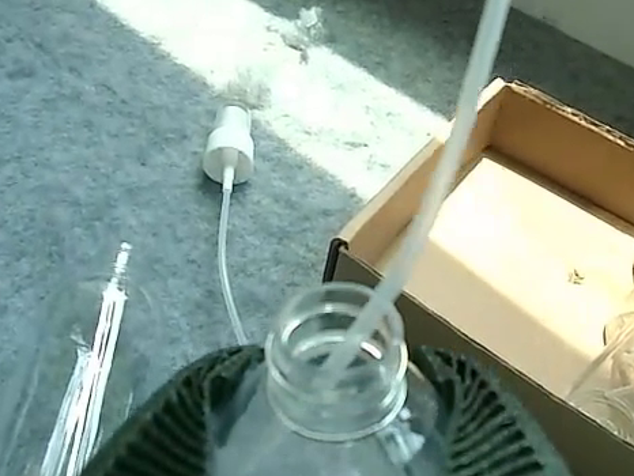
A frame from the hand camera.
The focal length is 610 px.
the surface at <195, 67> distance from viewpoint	35.2 centimeters
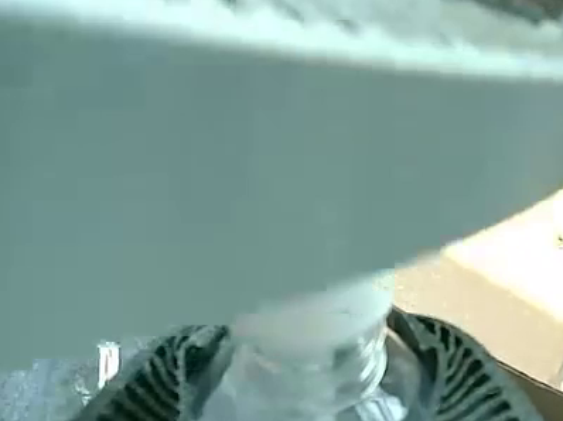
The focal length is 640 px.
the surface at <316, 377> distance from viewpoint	10.2 centimeters
